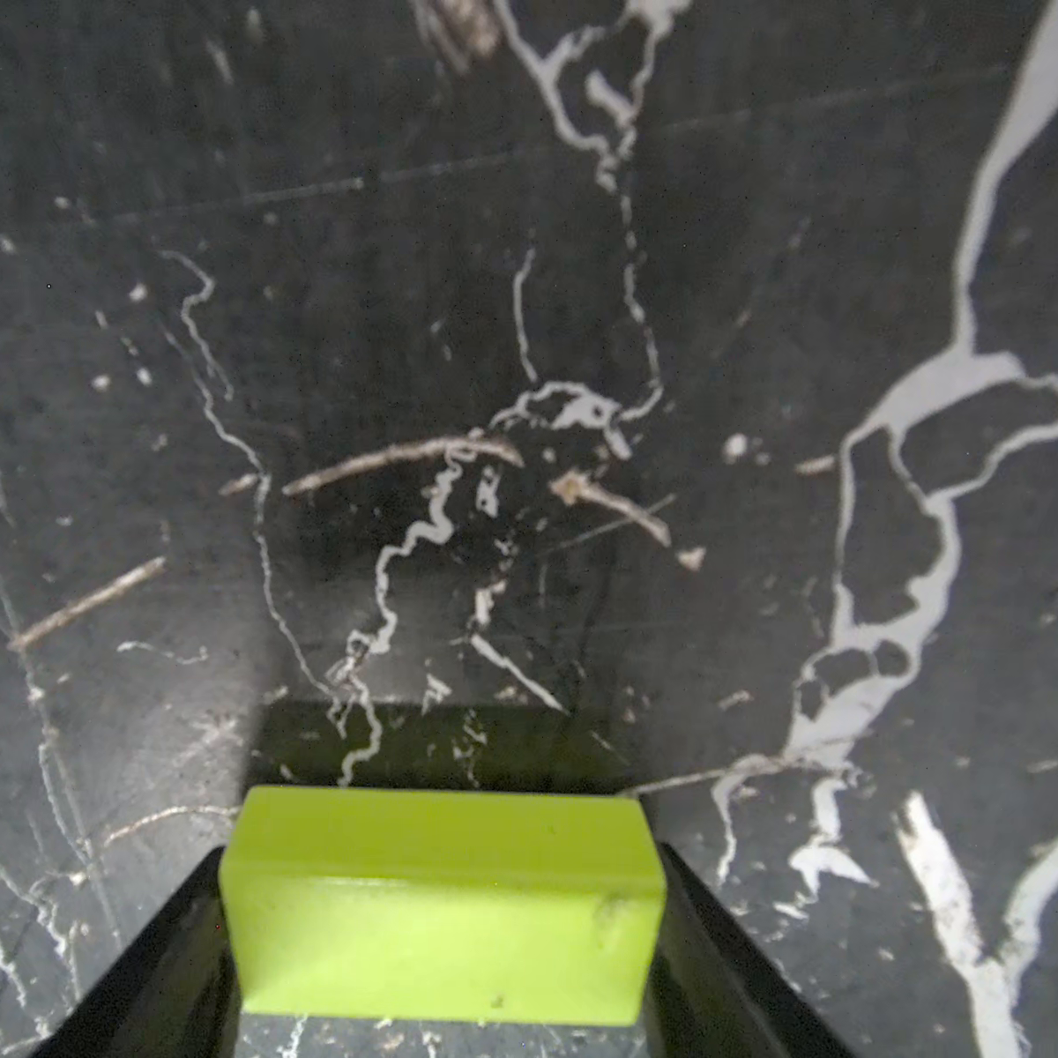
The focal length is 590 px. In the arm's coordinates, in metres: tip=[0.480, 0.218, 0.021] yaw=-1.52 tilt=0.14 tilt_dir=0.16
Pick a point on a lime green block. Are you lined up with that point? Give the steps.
Lime green block: pixel (447, 878)
Spot straight below the gripper: (448, 874)
Gap right in the picture ≈ 0.000 m
Gap up in the picture ≈ 0.012 m
Picture right, in the arm's axes = (cos(yaw), sin(yaw)) = (cos(-1.52), sin(-1.52)) = (0.051, -0.999)
Picture up, in the arm's axes = (-sin(yaw), cos(yaw)) = (0.999, 0.051)
Move = gap right × picture right + gap up × picture up = 0.000 × (0.051, -0.999) + 0.012 × (0.999, 0.051) = (0.012, 0.001) m
Goal = tip + move = (0.480, 0.218) + (0.012, 0.001) = (0.492, 0.219) m
Length of the move = √(0.012² + 0.001²) = 0.012 m
Lined up (within 0.02 m)? 0.012 < 0.02, so yes
